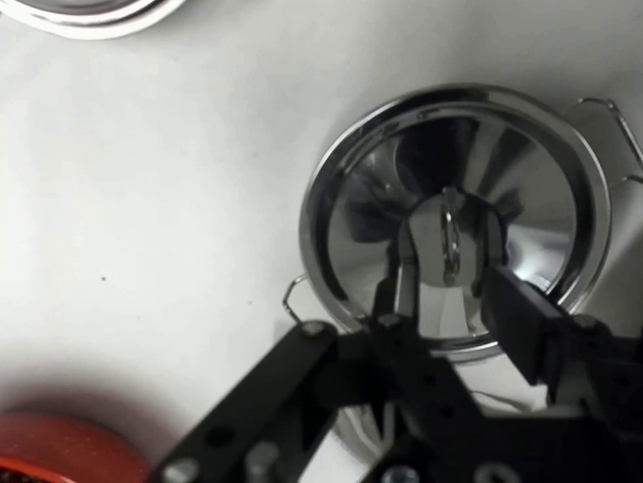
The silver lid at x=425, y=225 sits 7.1 in from the camera.
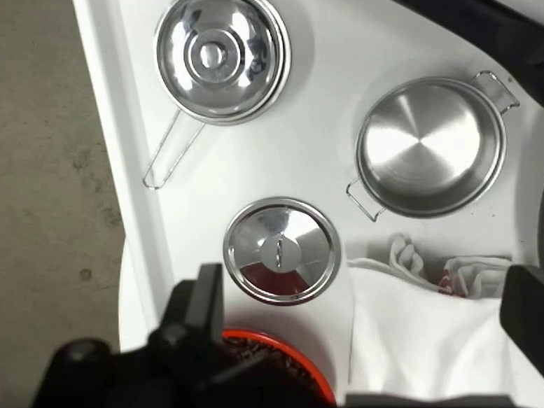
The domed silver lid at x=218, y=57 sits 14.4 in from the camera.
